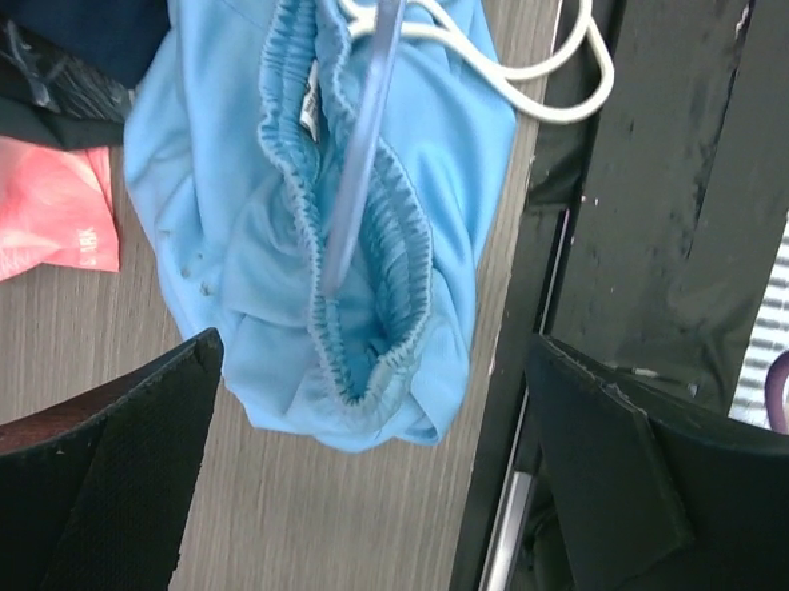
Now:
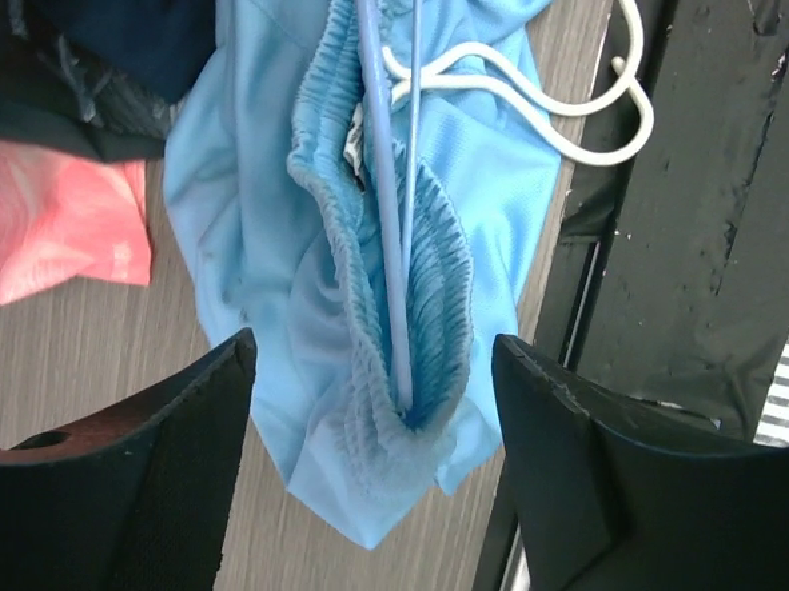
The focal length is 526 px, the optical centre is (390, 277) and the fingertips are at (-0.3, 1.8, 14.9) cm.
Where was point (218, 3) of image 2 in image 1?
out of view
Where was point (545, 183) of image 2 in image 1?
[502, 138]
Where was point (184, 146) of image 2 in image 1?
[143, 127]
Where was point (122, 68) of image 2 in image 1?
[76, 54]
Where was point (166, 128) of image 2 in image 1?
[126, 112]
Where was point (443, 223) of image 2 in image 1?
[400, 192]
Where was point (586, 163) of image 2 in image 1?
[547, 120]
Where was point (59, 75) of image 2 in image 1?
[9, 59]
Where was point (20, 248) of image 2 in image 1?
out of view
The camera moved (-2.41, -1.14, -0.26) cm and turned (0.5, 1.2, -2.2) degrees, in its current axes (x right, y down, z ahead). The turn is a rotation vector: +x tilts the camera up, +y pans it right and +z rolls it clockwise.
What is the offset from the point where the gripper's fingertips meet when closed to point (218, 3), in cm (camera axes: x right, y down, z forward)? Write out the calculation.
Match in image 1: out of view, so can't triangulate
Depth by eye ≈ 24.9 cm
Right of the camera ≈ -8.3 cm
Down from the camera ≈ -13.2 cm
From the fingertips = (right, down, depth) - fingertips = (-8.3, -13.2, 24.9) - (-0.3, 1.8, 14.9) = (-8.0, -15.0, 10.0) cm
Would closing now pinch that exact spot? no
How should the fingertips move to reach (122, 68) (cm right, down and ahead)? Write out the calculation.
Match in image 1: (76, 54)
Lens distortion: small
With the camera's turn undone = (76, 54) rotated by (-0.5, -1.2, 2.2) degrees = (71, 44)
Disparity in x = 71 - 122 = -51 px
Pixels from centre = 71 - 390 = -319 px
Depth = (focal length · move right - pixels from centre · move ahead) / disparity = (526 · (-2.41) - (-319) · (-0.26)) / (-51) = (-1267.66 - 82.94) / (-51) = -1350.6 / (-51) = 26.5 cm
Right of the camera ≈ -13.7 cm
Down from the camera ≈ -10.7 cm
From the fingertips = (right, down, depth) - fingertips = (-13.7, -10.7, 26.5) - (-0.3, 1.8, 14.9) = (-13.4, -12.5, 11.6) cm
Would closing now pinch that exact spot? no
